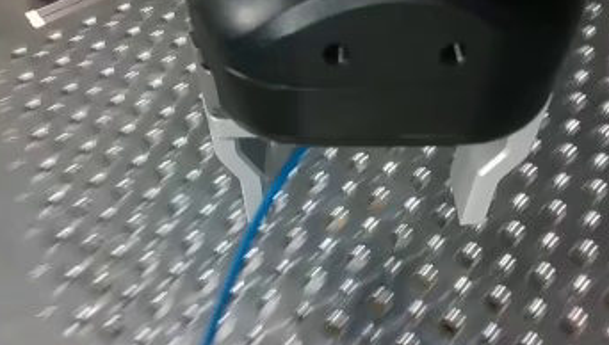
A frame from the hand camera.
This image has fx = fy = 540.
**Depth of pixel (x=308, y=235) from the viewer?
A. 4.5in
B. 9.0in
C. 6.4in**
B

**Using depth, how far is pixel (x=401, y=242) from pixel (x=570, y=164)?
A. 27.4in
B. 6.6in
C. 13.4in
D. 3.2in**
D

**Tell me the distance from the viewpoint to pixel (x=503, y=303).
A. 8.1in
B. 13.6in**
A

